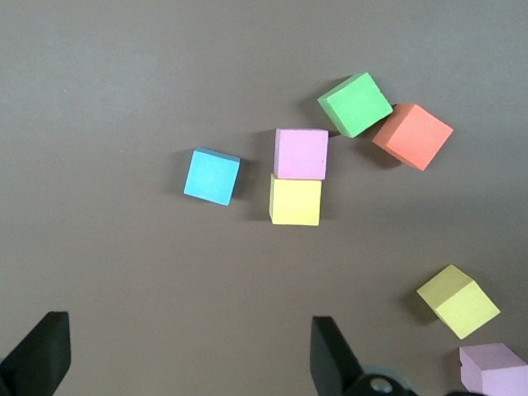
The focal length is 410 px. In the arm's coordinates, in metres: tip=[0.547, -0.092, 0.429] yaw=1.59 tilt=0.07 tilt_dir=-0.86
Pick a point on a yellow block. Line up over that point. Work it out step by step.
Yellow block: at (294, 199)
Where the gripper would land: (225, 190)
Error right in the image ≈ 0.089 m
Error up in the image ≈ -0.011 m
Image right, in the arm's axes = (cos(yaw), sin(yaw)) = (cos(1.59), sin(1.59)) = (-0.019, 1.000)
Image up, in the arm's axes = (-sin(yaw), cos(yaw)) = (-1.000, -0.019)
Move = error right × image right + error up × image up = 0.089 × (-0.019, 1.000) + (-0.011) × (-1.000, -0.019) = (0.009, 0.089) m
Goal = tip + move = (0.547, -0.092) + (0.009, 0.089) = (0.556, -0.003) m
Length of the move = √(0.009² + 0.089²) = 0.089 m
Already lined up (within 0.02 m)? 0.089 ≥ 0.02, so no
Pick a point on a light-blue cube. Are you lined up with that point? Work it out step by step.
Light-blue cube: at (211, 174)
Where the gripper would land: (225, 190)
Error right in the image ≈ -0.018 m
Error up in the image ≈ 0.021 m
Image right, in the arm's axes = (cos(yaw), sin(yaw)) = (cos(1.59), sin(1.59)) = (-0.019, 1.000)
Image up, in the arm's axes = (-sin(yaw), cos(yaw)) = (-1.000, -0.019)
Move = error right × image right + error up × image up = -0.018 × (-0.019, 1.000) + 0.021 × (-1.000, -0.019) = (-0.021, -0.018) m
Goal = tip + move = (0.547, -0.092) + (-0.021, -0.018) = (0.526, -0.110) m
Length of the move = √((-0.021)² + (-0.018)²) = 0.028 m
Lined up (within 0.02 m)? 0.028 ≥ 0.02, so no
